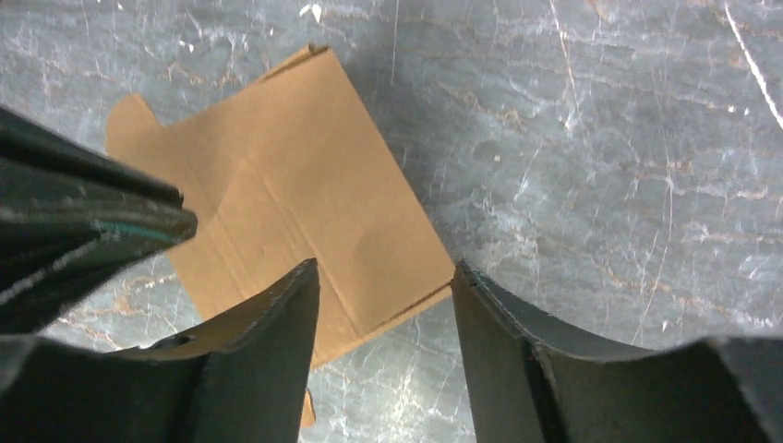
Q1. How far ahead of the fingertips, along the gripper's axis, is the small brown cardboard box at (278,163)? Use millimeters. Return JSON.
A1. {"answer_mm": 48}

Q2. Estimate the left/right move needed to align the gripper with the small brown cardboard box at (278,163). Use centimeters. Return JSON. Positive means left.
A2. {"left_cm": 4.7}

